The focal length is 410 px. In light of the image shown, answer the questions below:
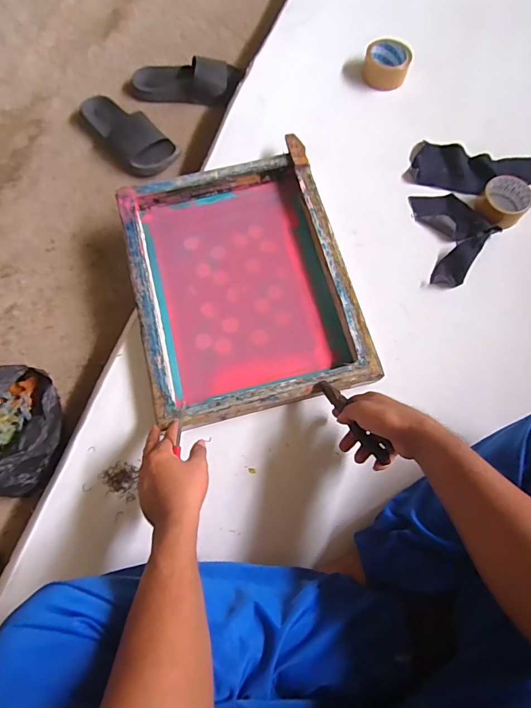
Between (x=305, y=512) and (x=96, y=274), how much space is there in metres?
0.60

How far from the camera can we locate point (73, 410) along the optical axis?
716 millimetres

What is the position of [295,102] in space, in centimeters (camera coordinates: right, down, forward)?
(6.4, -52.6, 85.4)

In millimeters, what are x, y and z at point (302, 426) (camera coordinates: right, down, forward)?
(60, 117, 656)

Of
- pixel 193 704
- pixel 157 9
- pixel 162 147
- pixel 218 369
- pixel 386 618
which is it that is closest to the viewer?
pixel 193 704

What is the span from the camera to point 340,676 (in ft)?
1.43

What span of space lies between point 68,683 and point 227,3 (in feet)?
4.71

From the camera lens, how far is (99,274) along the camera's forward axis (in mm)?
821

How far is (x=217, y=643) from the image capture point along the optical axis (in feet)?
1.37

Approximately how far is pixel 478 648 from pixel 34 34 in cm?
150.4

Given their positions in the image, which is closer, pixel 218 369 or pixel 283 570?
pixel 283 570

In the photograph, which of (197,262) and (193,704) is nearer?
(193,704)

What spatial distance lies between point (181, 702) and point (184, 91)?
3.648ft

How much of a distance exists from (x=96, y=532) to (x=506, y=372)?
694 mm

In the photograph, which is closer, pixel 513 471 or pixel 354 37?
pixel 513 471

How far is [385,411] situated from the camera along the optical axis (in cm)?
49.9

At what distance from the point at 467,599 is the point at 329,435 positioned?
269mm

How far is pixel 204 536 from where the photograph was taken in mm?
592

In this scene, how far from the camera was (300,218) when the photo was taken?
0.76m

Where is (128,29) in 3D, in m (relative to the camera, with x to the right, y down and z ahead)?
(-0.345, -0.819, 1.029)

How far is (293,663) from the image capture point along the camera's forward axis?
0.44 m

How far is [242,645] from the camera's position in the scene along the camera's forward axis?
428mm

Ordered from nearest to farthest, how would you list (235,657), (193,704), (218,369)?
(193,704) < (235,657) < (218,369)
